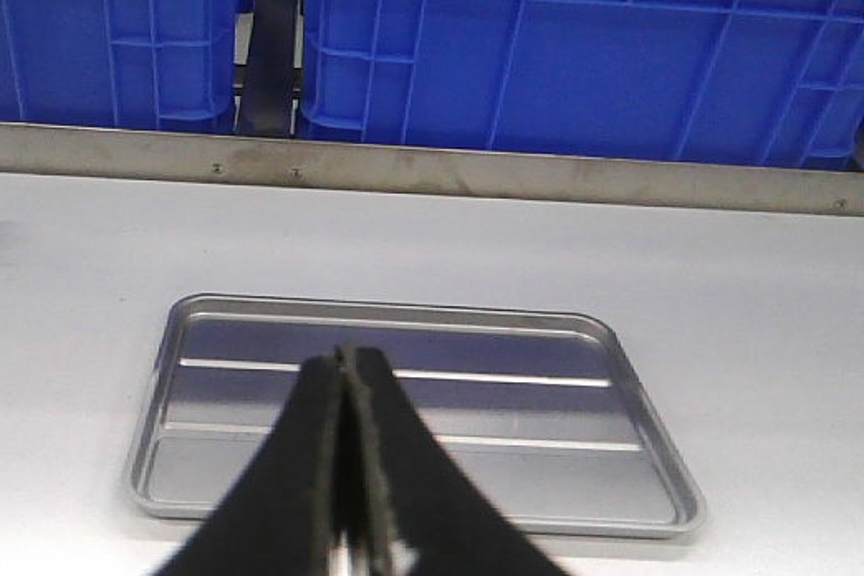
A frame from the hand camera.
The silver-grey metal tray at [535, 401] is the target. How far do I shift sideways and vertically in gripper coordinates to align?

0.096 metres right; 0.166 metres down.

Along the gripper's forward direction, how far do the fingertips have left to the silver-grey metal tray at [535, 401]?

0.241 metres.

